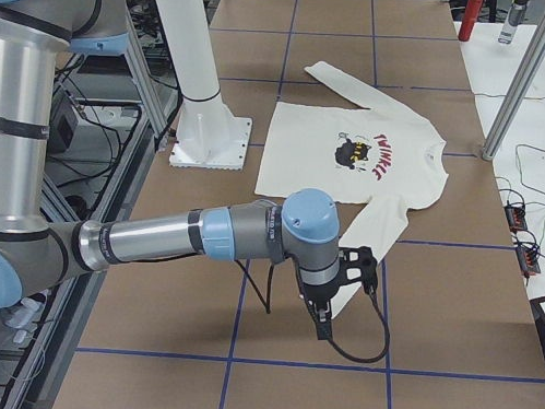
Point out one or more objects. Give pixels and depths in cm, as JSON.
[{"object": "clear water bottle", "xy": [514, 16], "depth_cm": 198.5}, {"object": "red bottle", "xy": [472, 11], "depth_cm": 197.1}]
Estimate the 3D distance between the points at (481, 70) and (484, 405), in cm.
163.4
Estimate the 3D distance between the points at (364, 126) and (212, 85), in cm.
59.1
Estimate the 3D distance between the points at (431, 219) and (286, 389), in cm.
69.9
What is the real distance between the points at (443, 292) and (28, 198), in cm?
98.3
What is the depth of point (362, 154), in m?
1.454
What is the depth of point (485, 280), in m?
1.157
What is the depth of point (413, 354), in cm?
103.3
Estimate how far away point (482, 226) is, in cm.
126.8
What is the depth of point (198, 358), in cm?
102.5
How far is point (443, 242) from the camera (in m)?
1.237
